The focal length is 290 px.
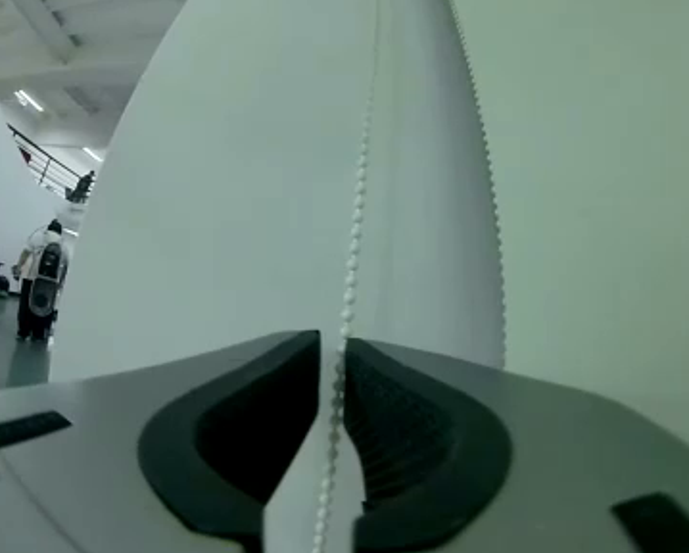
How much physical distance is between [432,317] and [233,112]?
0.165 m

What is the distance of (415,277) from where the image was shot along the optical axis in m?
0.148

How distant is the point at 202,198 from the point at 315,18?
160mm

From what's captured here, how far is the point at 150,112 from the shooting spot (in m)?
0.150

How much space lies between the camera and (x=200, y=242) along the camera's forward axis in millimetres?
140

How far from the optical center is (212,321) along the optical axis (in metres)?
0.146

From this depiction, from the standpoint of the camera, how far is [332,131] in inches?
5.87

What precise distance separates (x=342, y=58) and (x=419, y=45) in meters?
0.061

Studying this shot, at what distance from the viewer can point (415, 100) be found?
0.507ft

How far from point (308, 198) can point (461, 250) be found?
8.5cm

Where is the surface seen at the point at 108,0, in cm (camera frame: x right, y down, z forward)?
(-137.1, -143.1, 85.5)

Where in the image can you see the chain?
(357,229)

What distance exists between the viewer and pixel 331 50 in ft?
0.509

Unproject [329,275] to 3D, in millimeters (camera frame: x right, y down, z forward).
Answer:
(-8, 0, 148)

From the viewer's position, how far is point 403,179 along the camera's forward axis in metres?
0.149
